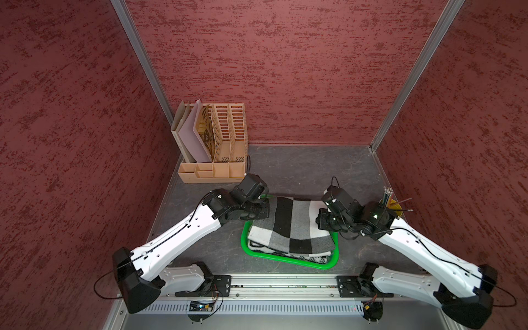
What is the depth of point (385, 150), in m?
1.159
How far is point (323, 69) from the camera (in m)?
0.902
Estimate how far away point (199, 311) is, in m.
0.732
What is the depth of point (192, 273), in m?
0.601
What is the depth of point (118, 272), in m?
0.410
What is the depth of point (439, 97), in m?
0.797
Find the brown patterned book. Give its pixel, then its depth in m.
(205, 126), 1.026 m
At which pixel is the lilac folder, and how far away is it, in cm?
(194, 147), 97.0 cm
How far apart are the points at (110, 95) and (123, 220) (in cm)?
46.3
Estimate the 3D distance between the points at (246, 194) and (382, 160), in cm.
100.0
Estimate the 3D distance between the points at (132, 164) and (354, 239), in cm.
86.4
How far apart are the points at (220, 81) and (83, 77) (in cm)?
49.6
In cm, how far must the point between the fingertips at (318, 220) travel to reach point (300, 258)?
16.0
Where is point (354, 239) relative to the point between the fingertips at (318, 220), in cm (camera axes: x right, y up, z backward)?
7.1, -1.2, 14.8
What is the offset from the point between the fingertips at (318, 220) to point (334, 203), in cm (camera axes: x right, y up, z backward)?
-0.3, 10.2, 19.0
